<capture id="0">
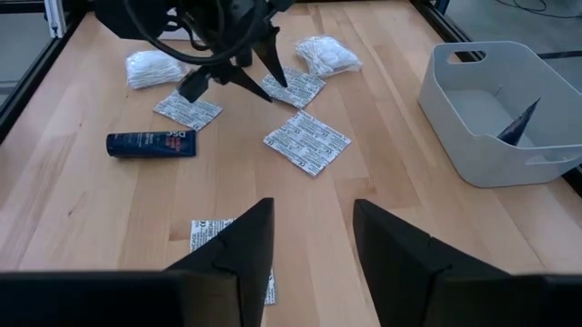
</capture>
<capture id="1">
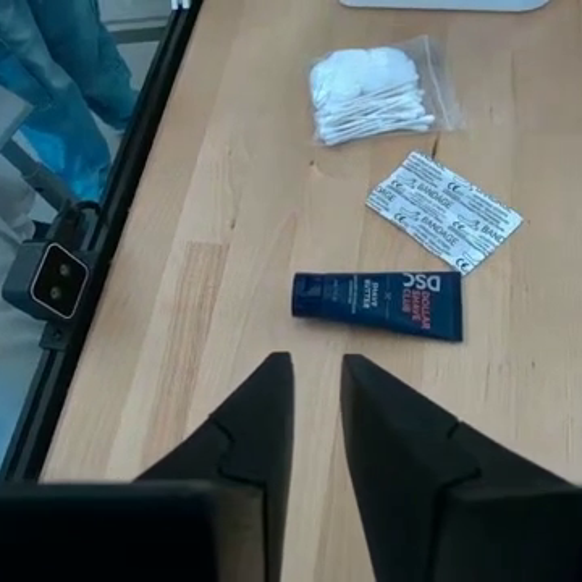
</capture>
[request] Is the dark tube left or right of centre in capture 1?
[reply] Right
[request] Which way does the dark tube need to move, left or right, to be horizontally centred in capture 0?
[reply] Right
